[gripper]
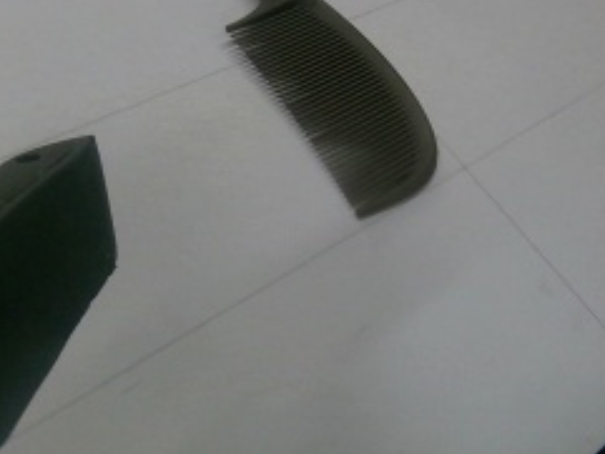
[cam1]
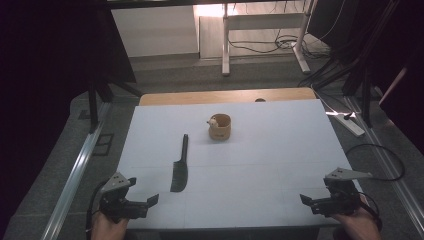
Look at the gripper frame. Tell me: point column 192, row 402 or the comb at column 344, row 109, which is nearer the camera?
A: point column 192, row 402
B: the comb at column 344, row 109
A
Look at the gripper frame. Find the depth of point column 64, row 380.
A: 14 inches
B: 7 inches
B
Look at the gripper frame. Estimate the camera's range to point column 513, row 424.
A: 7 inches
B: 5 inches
A
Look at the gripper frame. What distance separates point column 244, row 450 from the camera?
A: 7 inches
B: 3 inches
A
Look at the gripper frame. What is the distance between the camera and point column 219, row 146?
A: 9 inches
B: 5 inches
A
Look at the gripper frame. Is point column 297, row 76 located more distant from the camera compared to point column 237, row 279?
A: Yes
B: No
A
